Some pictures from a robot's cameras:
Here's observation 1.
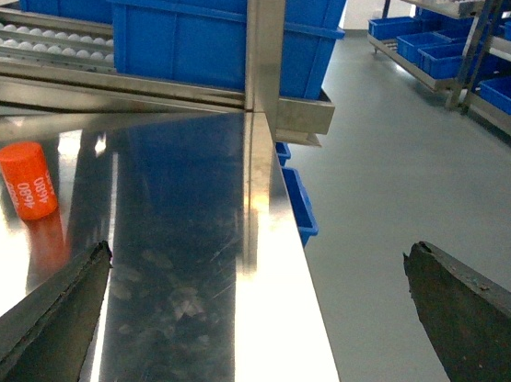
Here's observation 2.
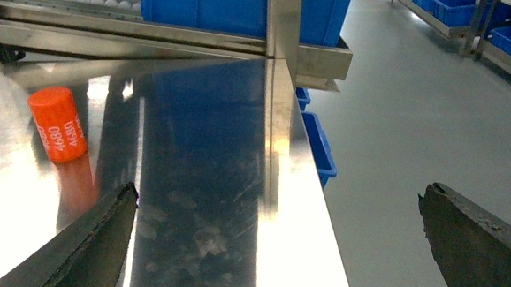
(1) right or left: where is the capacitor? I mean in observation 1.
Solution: Left.
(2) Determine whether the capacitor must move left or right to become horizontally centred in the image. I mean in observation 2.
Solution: Right.
